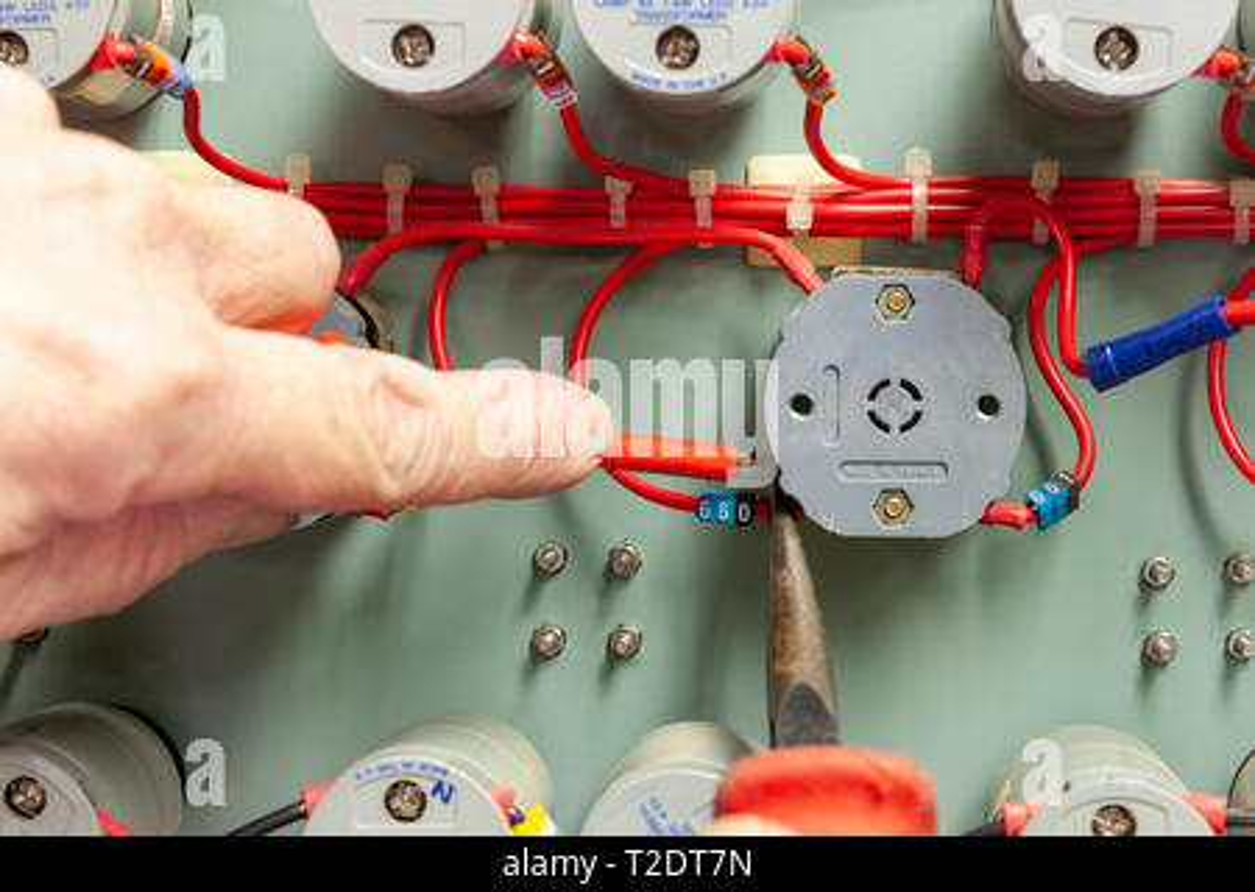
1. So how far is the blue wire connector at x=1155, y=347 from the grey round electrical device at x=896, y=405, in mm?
44 millimetres.
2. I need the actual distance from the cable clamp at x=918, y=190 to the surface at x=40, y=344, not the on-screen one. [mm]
151 millimetres.
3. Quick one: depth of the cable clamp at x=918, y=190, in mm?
260 millimetres.
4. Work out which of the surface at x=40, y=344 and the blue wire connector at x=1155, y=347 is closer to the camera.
The surface at x=40, y=344.
